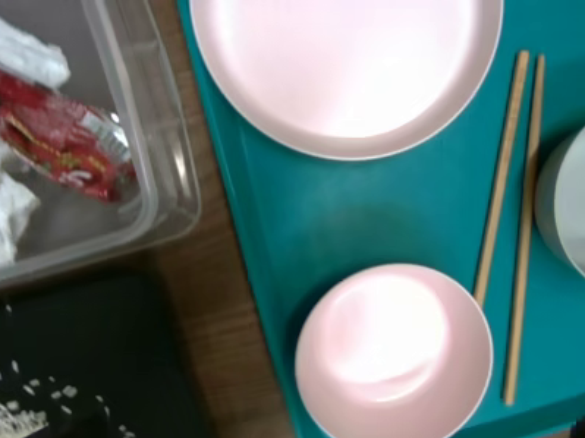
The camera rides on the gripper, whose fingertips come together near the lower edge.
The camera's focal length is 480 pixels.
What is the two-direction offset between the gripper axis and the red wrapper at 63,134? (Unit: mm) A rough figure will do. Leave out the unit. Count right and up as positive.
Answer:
[-156, 22]
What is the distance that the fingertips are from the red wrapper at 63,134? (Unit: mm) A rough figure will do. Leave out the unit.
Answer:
254
